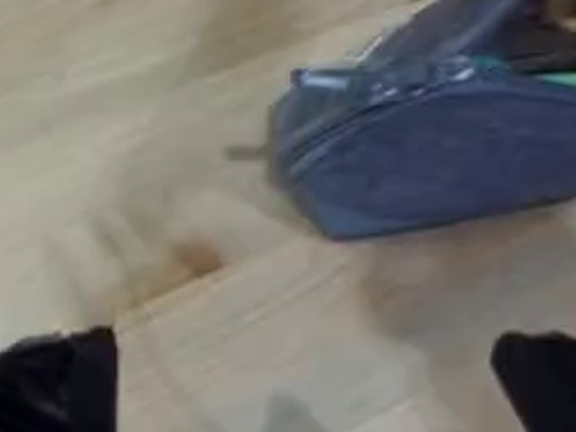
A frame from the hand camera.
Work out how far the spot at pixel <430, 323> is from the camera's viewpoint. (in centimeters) From the viewpoint of this photo, the spot at pixel <430, 323> is 41.8 centimeters away.
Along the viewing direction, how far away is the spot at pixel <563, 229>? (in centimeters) The spot at pixel <563, 229> lies at roughly 46.2 centimeters from the camera.
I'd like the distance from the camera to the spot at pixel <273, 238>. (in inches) The estimated depth of the spot at pixel <273, 238> from the camera is 15.9 inches.
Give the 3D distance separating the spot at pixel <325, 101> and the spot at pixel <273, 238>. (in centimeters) Straight-line distance, the spot at pixel <325, 101> to the spot at pixel <273, 238>: 7.1 centimeters.
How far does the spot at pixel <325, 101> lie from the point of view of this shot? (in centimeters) The camera is separated from the spot at pixel <325, 101> by 37.3 centimeters.
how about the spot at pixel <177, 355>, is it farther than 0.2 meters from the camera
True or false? true
